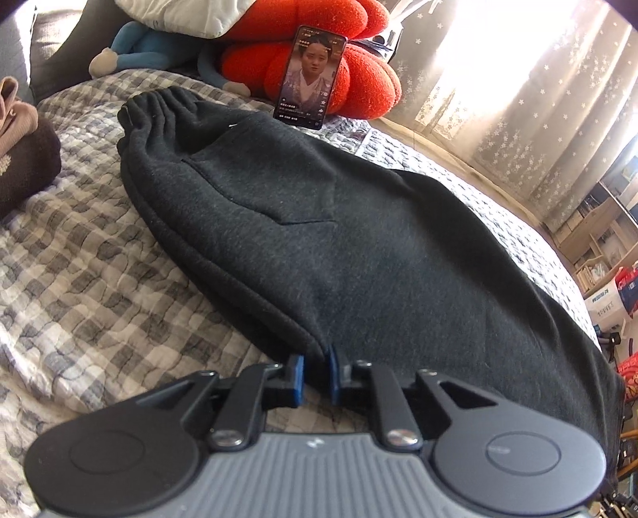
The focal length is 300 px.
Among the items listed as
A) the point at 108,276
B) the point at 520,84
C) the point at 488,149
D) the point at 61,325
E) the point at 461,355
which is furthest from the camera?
the point at 488,149

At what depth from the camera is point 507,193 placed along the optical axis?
190.1 cm

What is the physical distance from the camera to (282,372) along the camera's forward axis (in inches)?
4.04

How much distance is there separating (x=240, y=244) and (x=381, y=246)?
122 mm

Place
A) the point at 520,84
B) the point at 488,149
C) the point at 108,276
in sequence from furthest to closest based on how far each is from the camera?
the point at 488,149
the point at 520,84
the point at 108,276

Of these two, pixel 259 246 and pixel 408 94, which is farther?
pixel 408 94

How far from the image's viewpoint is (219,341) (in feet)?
0.58

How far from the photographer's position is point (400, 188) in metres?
0.30

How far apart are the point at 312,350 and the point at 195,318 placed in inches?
3.18

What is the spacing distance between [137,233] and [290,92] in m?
0.31

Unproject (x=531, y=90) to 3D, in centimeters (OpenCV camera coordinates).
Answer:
(145.9, -127.7, 128.1)

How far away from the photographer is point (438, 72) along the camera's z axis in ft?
4.84

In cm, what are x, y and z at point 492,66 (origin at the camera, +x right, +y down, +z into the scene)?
(116.3, -139.6, 129.3)

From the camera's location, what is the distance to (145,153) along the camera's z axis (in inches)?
6.86

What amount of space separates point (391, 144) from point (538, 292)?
33.2 centimetres

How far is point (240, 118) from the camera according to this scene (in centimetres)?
23.7

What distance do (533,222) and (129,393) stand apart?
264.0 cm

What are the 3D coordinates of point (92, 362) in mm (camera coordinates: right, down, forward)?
(-132, 48, 137)

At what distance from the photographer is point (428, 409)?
0.08 metres

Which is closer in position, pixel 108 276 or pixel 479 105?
pixel 108 276

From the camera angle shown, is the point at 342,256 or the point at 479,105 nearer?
the point at 342,256

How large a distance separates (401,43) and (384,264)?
77.52 inches

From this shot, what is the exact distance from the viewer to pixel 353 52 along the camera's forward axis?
422 mm
